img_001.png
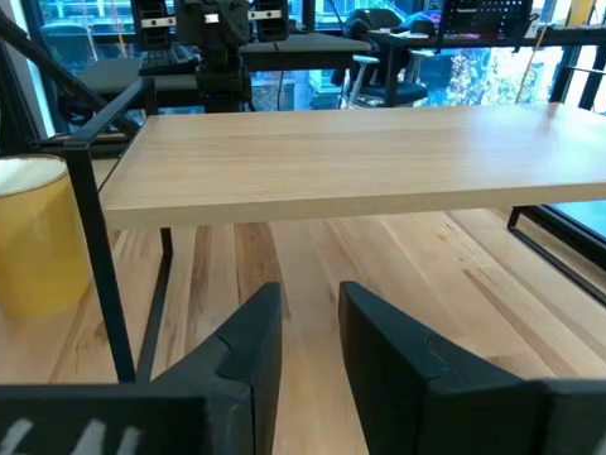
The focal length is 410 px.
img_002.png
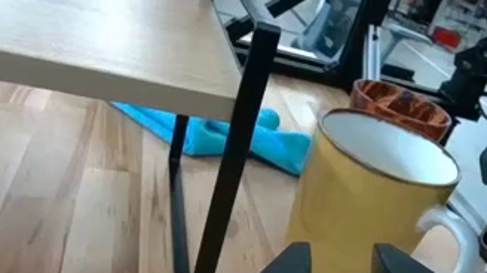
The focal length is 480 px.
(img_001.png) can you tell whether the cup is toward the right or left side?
left
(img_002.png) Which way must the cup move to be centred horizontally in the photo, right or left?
left
